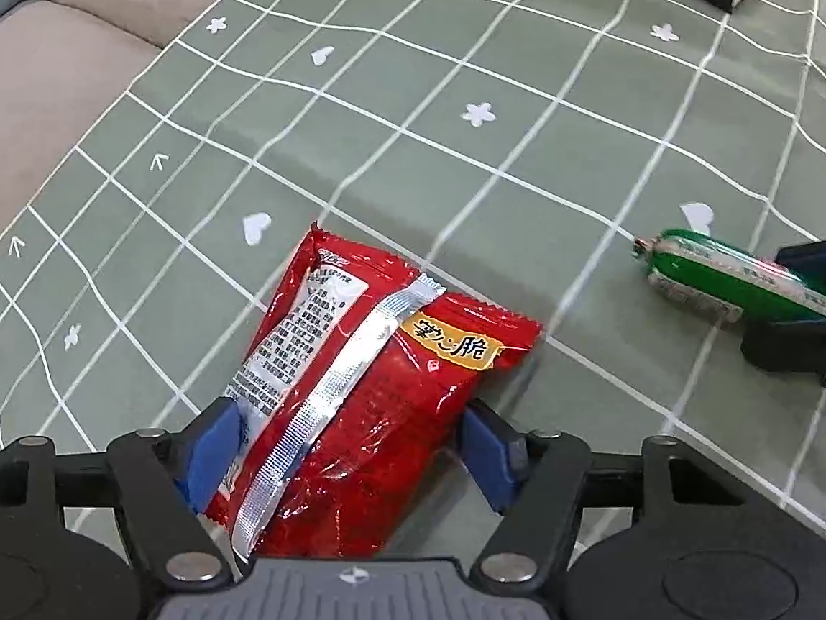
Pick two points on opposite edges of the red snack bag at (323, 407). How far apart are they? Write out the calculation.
Real span ≈ 5.8 cm
Edges: (242, 367), (430, 460)
Span in the image = √((430 − 242)² + (460 − 367)²) = 210 px
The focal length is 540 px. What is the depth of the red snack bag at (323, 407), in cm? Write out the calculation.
Depth = focal length × real span / span in the image = 540 × 5.8 / 210 = 14.9 cm
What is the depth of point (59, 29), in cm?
39.4
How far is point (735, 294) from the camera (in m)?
0.13
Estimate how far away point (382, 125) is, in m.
0.22
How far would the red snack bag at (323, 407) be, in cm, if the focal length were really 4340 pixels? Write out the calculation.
Depth = focal length × real span / span in the image = 4340 × 5.8 / 210 = 119.9 cm
